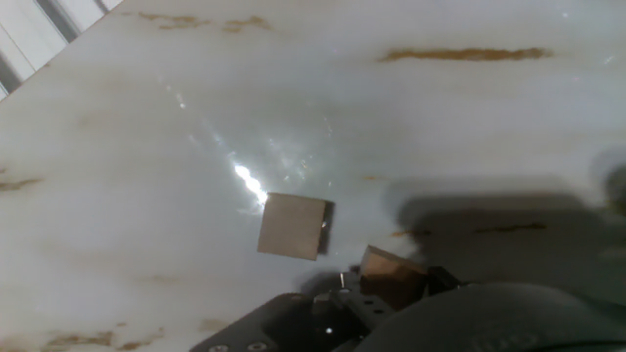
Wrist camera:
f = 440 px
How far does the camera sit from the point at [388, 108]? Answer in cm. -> 24.1 centimeters
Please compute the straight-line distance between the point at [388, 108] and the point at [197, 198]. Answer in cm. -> 11.6 centimeters
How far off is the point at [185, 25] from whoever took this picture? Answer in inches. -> 9.7 inches
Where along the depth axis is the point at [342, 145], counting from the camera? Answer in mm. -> 241 millimeters
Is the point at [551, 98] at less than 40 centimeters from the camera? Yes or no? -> yes
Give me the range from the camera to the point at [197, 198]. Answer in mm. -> 243 millimeters
